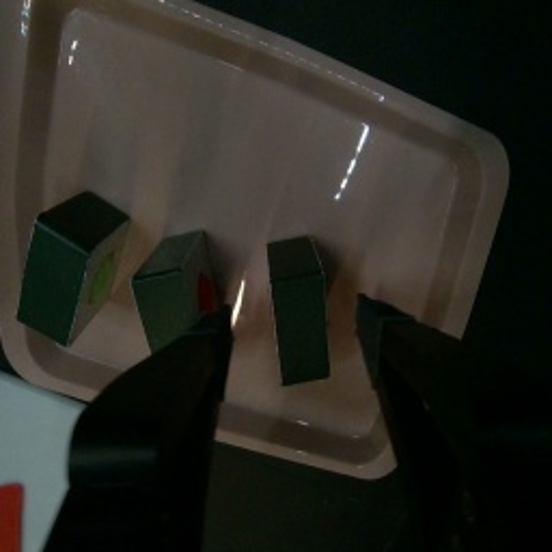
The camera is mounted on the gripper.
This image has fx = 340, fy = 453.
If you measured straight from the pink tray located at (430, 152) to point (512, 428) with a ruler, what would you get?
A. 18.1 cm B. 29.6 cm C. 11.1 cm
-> C
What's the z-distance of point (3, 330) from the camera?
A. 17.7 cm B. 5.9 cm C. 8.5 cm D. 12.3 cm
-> A
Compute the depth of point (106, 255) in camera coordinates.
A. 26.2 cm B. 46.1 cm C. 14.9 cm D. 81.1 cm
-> C
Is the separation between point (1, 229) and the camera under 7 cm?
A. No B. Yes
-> A
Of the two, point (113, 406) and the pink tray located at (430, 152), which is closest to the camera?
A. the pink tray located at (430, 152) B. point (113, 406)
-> B
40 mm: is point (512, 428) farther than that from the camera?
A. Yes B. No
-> A
